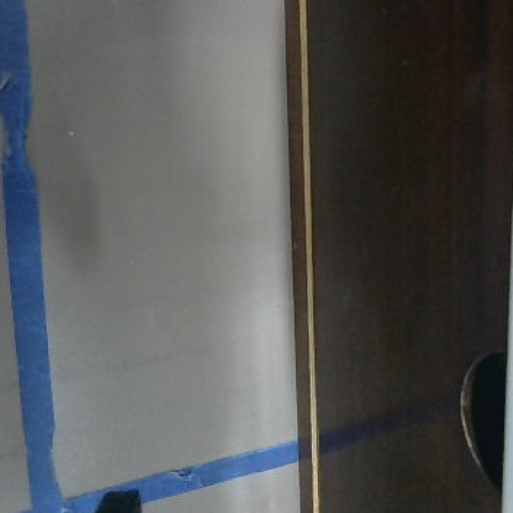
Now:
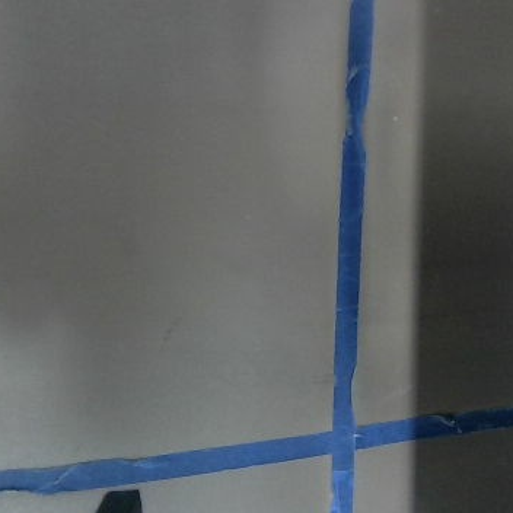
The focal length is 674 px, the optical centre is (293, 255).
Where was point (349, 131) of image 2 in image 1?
[7, 152]
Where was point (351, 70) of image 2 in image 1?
[2, 77]
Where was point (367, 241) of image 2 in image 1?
[51, 282]
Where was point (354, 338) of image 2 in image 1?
[48, 398]
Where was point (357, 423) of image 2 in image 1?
[65, 495]
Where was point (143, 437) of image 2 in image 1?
out of view
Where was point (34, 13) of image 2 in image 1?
out of view
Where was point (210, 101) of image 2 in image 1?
out of view
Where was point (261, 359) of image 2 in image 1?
out of view
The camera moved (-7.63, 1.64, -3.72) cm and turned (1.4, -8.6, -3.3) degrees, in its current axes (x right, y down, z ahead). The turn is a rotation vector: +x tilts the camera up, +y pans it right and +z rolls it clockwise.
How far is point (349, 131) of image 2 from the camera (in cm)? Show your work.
Same point in image 1: (7, 152)
Lens distortion: small
Without the rotation = (7, 152) rotated by (-1.4, 8.6, 3.3) degrees = (126, 161)
Disparity in x = 126 - 349 = -223 px
Pixels from centre = 126 - 293 = -167 px
Depth = (focal length × move right - pixels from centre × move ahead) / disparity = (674 × (-7.63) - (-167) × (-3.72)) / (-223) = (-5142.62 - 621.24) / (-223) = -5763.86 / (-223) = 25.8 cm
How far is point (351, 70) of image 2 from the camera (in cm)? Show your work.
Same point in image 1: (2, 77)
Lens distortion: small
Without the rotation = (2, 77) rotated by (-1.4, 8.6, 3.3) degrees = (126, 90)
Disparity in x = 126 - 351 = -225 px
Pixels from centre = 126 - 293 = -167 px
Depth = (focal length × move right - pixels from centre × move ahead) / disparity = (674 × (-7.63) - (-167) × (-3.72)) / (-225) = (-5142.62 - 621.24) / (-225) = -5763.86 / (-225) = 25.6 cm
